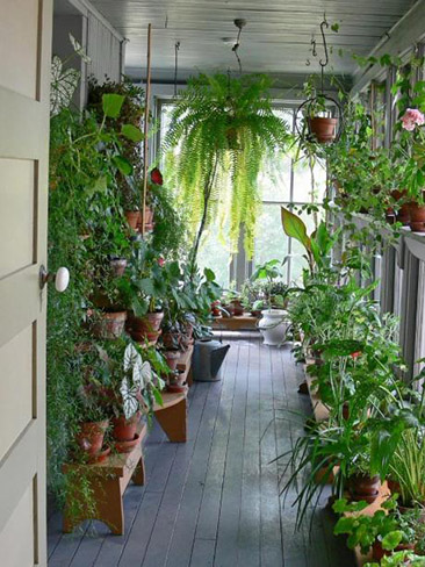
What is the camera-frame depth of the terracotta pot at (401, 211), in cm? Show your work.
Edge pixels: (398, 189), (404, 225)
Actual span parallel to the image plane ≈ 16.0 cm
Span in the image = √((404 - 398)² + (225 - 189)²) = 36 px
Focal length ≈ 870 px
Distance = focal length · actual span / span in the image = 870 · 16.0 / 36 = 386.7 cm
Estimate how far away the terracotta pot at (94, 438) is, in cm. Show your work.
Edge pixels: (93, 421), (93, 457)
Actual span parallel to the image plane ≈ 14.8 cm
Span in the image = 457 - 421 = 36 px
Distance = focal length · actual span / span in the image = 870 · 14.8 / 36 = 357.7 cm
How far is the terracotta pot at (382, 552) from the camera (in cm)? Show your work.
Edge pixels: (372, 546), (412, 548)
Actual span parallel to the image plane ≈ 13.7 cm
Span in the image = √((412 - 372)² + (548 - 546)²) = 40 px
Distance = focal length · actual span / span in the image = 870 · 13.7 / 40 = 298.0 cm
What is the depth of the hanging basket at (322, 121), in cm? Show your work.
Edge pixels: (320, 92), (320, 144)
Actual span parallel to the image plane ≈ 30.1 cm
Span in the image = 144 - 92 = 52 px
Distance = focal length · actual span / span in the image = 870 · 30.1 / 52 = 503.6 cm
